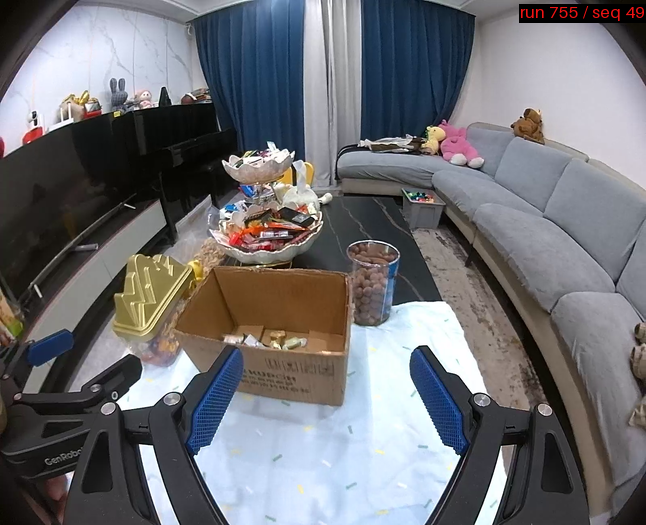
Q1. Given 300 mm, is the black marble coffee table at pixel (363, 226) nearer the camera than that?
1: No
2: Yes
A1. 1

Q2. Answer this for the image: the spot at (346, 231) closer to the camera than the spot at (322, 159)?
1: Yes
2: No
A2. 1

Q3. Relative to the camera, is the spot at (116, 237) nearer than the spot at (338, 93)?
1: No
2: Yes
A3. 2

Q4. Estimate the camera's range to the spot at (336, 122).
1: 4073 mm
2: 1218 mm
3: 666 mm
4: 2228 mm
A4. 4

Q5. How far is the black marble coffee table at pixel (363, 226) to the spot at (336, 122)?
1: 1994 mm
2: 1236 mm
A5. 1

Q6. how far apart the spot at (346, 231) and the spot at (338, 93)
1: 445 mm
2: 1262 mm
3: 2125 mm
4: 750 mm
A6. 3

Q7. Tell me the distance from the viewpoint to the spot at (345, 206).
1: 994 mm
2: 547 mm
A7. 1

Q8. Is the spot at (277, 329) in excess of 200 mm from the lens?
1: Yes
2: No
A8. 1

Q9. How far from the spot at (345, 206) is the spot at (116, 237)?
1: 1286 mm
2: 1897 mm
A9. 1

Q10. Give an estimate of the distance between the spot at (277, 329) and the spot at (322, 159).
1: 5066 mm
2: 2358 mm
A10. 2

